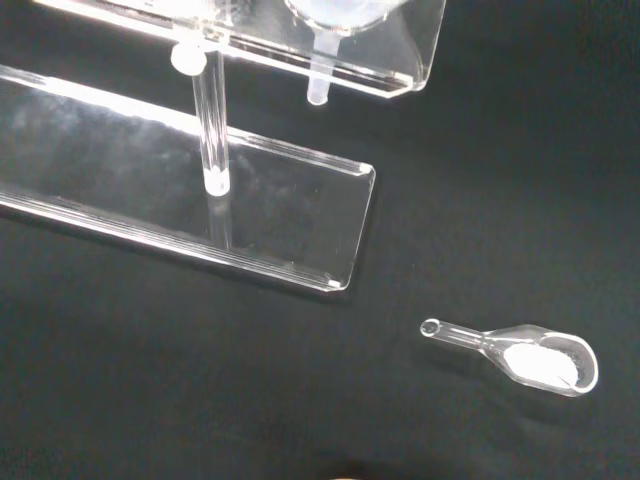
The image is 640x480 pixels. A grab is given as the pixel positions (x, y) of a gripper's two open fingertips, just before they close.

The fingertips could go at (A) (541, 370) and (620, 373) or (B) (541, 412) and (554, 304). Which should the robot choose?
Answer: B

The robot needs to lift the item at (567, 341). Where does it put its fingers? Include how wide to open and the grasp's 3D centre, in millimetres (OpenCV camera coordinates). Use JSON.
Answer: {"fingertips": [[526, 384], [549, 317]], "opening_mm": 48, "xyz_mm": [132, 67, 377]}

